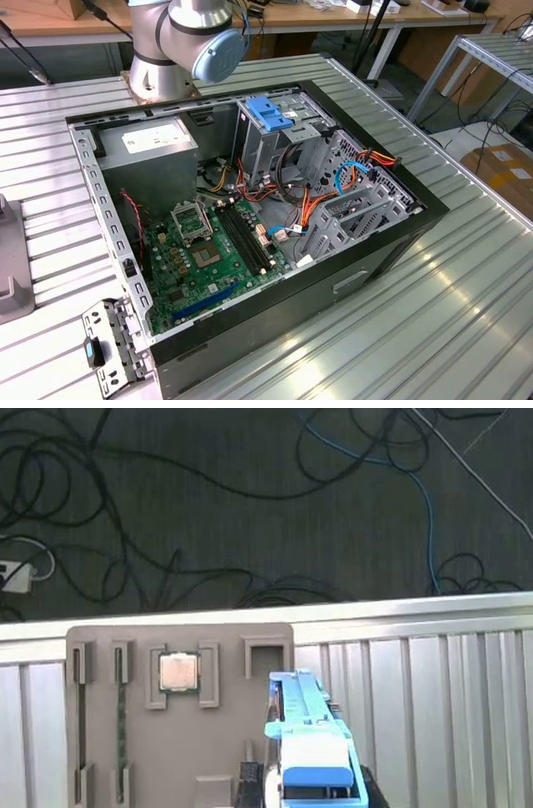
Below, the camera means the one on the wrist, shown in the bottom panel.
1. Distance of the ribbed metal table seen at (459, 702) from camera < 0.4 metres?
no
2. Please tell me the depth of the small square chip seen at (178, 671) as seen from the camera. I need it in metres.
Around 0.443 metres.
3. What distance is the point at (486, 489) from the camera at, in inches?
Depth: 51.6 inches.
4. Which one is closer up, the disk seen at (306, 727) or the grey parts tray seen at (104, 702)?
It looks like the disk is nearer.
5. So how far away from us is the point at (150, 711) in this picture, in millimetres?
454 millimetres or so.
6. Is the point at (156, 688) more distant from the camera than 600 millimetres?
no
